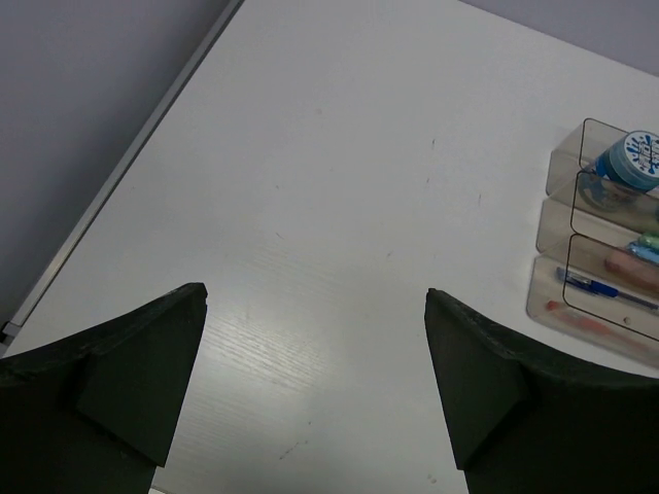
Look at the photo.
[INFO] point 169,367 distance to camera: 11.7 cm
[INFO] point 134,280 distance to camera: 38.3 cm
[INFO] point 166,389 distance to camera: 11.5 cm
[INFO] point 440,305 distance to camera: 12.7 cm
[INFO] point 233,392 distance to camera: 35.9 cm
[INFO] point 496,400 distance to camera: 8.5 cm
